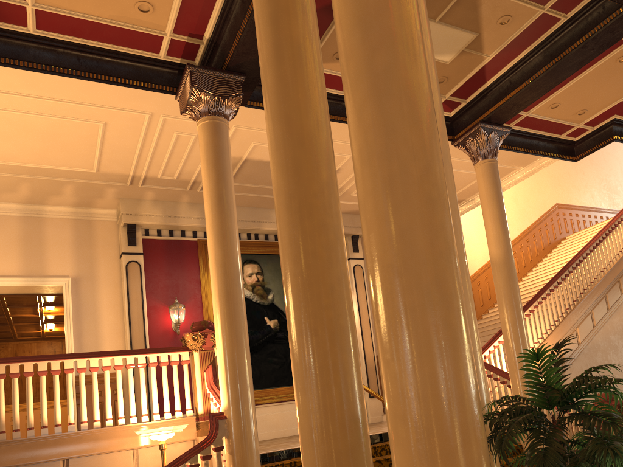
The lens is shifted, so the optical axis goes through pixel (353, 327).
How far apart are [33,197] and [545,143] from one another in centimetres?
910

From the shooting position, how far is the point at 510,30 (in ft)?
21.2

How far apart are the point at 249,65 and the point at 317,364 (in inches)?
188

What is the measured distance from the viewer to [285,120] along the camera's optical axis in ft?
8.97

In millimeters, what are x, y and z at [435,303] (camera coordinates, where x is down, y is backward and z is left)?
(-86, -1843, -285)

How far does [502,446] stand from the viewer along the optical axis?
2.06 metres

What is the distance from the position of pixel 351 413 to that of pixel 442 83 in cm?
626

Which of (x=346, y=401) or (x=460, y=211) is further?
(x=460, y=211)

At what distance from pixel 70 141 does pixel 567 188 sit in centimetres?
1483

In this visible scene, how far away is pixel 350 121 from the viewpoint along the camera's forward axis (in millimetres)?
2075

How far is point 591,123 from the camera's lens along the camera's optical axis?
9.17 meters

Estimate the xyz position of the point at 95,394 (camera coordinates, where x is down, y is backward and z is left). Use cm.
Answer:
(77, -610, 297)

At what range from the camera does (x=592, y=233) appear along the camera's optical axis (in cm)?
1542

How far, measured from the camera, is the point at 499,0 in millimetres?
5942

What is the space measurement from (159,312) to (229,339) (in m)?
5.10

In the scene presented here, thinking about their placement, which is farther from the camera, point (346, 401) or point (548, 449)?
point (346, 401)

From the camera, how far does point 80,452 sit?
589 centimetres

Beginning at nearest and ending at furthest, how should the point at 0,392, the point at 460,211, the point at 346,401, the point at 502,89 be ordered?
the point at 346,401 → the point at 0,392 → the point at 502,89 → the point at 460,211

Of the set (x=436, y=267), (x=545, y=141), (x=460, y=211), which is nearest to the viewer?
(x=436, y=267)

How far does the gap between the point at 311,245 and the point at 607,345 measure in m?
9.88

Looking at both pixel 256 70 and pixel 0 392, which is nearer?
pixel 0 392

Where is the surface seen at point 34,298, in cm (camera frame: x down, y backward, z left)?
(-55, -1011, 609)

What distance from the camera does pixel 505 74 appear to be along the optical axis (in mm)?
7315
